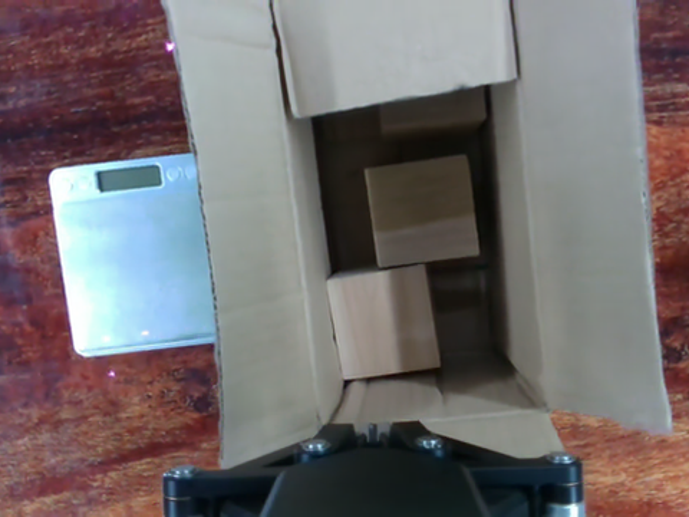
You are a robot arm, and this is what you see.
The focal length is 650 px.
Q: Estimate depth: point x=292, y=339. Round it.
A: 30 cm
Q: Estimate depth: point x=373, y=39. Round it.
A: 29 cm
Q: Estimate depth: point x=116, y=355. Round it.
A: 46 cm
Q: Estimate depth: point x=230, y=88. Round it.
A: 27 cm
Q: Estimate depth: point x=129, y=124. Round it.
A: 45 cm
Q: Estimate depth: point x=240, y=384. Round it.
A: 27 cm
